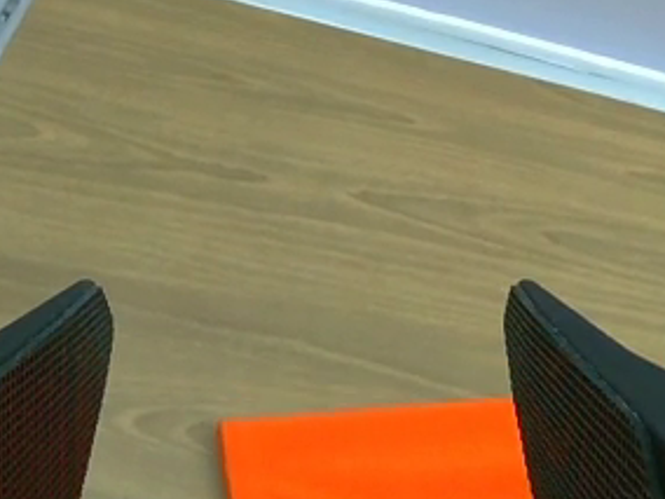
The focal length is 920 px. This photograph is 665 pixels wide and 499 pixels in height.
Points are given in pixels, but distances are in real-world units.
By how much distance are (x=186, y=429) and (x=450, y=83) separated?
1.019ft

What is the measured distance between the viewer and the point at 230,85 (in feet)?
1.923

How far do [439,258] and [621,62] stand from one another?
0.253 m

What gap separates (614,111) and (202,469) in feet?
1.290

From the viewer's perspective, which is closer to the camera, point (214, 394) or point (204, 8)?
point (214, 394)

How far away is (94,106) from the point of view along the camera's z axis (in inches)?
21.75

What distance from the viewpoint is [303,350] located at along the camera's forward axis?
489mm

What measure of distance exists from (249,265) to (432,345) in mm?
110

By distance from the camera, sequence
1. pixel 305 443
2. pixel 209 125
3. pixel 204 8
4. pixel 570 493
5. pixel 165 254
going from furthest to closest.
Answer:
1. pixel 204 8
2. pixel 209 125
3. pixel 165 254
4. pixel 305 443
5. pixel 570 493

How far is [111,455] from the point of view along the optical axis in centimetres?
43.6

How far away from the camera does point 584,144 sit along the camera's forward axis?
2.047ft

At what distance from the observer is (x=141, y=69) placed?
578 millimetres

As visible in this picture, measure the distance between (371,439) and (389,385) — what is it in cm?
3.6

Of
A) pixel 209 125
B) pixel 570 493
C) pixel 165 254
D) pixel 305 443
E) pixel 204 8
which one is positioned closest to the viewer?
pixel 570 493

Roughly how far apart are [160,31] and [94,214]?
155 mm

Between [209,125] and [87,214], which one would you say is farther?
[209,125]

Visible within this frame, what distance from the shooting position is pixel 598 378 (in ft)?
0.335

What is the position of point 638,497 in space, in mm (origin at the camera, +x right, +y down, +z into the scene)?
(28, 23, 85)

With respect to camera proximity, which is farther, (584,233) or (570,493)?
(584,233)

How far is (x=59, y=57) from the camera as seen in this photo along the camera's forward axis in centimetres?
57.0

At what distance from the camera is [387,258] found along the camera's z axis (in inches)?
21.05

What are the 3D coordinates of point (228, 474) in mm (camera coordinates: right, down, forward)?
(-49, 105, 438)

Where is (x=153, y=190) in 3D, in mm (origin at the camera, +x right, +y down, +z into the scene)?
(-103, -34, 527)
